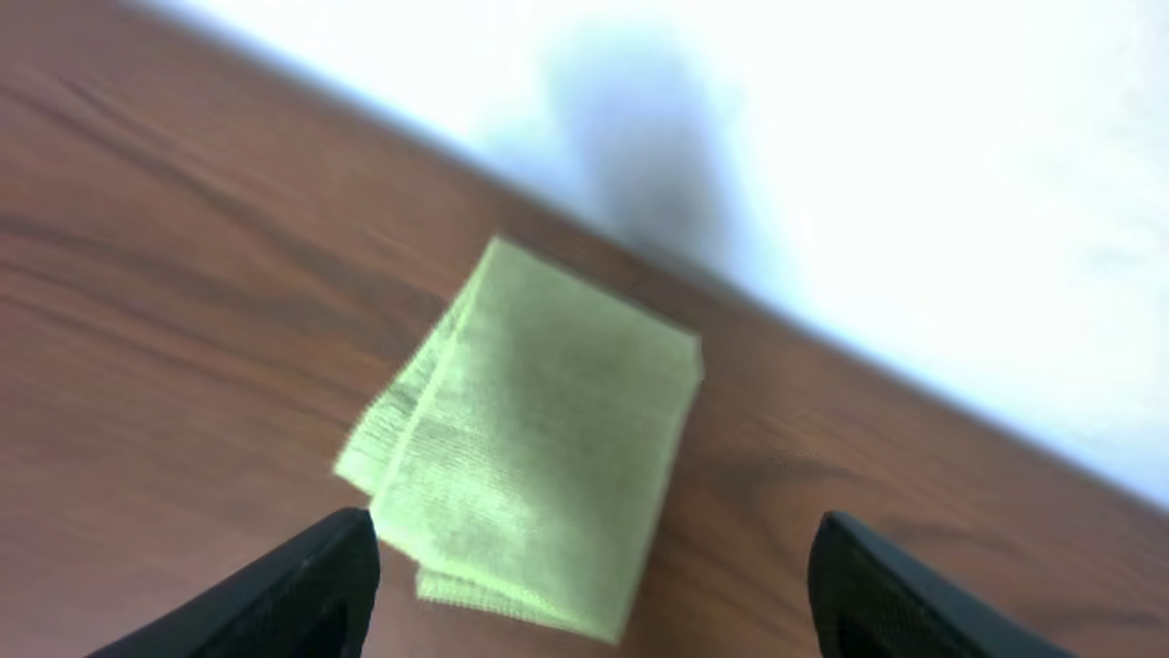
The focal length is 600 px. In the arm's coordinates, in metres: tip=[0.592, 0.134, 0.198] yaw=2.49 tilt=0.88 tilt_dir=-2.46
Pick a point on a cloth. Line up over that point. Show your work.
Cloth: at (508, 450)
Where the gripper would land: (470, 559)
Error right in the picture: about 0.015 m
Error up in the picture: about 0.050 m
Picture right, in the arm's axes = (cos(yaw), sin(yaw)) = (cos(2.49), sin(2.49)) = (-0.795, 0.606)
Picture up, in the arm's axes = (-sin(yaw), cos(yaw)) = (-0.606, -0.795)
Move = error right * picture right + error up * picture up = 0.015 * (-0.795, 0.606) + 0.050 * (-0.606, -0.795) = (-0.042, -0.031) m
New position = tip + move = (0.592, 0.134) + (-0.042, -0.031) = (0.550, 0.103) m
Distance to move = sqrt((-0.042)^2 + (-0.031)^2) = 0.052 m
Lined up to begin with (within 0.02 m)? 0.052 >= 0.02, so no
